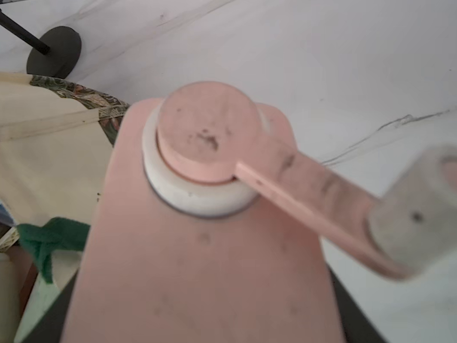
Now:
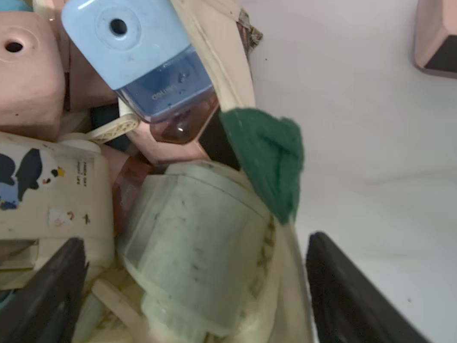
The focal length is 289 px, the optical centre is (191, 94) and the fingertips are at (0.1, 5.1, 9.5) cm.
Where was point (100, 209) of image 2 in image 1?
[0, 303]
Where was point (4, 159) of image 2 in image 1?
out of view
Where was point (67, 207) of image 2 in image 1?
out of view
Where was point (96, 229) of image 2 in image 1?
out of view
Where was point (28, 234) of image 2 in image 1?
out of view
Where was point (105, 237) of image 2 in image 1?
[5, 322]
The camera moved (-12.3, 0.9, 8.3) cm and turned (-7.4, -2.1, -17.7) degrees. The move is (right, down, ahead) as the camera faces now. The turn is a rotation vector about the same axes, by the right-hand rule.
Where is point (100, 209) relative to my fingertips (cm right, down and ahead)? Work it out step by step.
Same point in image 1: (0, 303)
Lens distortion: small
Without the rotation = (0, 303) rotated by (7.4, 2.1, 17.7) degrees = (-17, 189)
Disparity in x = -17 - 100 = -117 px
Pixels from centre = -17 - 191 = -208 px
Depth = (focal length * move right - pixels from centre * move ahead) / disparity = (289 * (-12.3) - (-208) * 8.3) / (-117) = (-3554.7 - (-1726.4)) / (-117) = -1828.3 / (-117) = 15.6 cm
Right of the camera: about -4.9 cm
Down from the camera: about 5.8 cm
Offset = (right, down, depth) - fingertips = (-4.9, 5.8, 15.6) - (0.1, 5.1, 9.5) = (-5.0, 0.7, 6.1) cm
If I closed now, would that point be between the fingertips? no
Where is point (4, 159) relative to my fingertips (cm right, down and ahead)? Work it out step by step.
Same point in image 1: out of view, so can't triangulate
Depth by eye: about 14.1 cm
Right of the camera: about -9.2 cm
Down from the camera: about 3.0 cm
Offset = (right, down, depth) - fingertips = (-9.2, 3.0, 14.1) - (0.1, 5.1, 9.5) = (-9.3, -2.1, 4.6) cm
If I closed now, would that point be between the fingertips? no
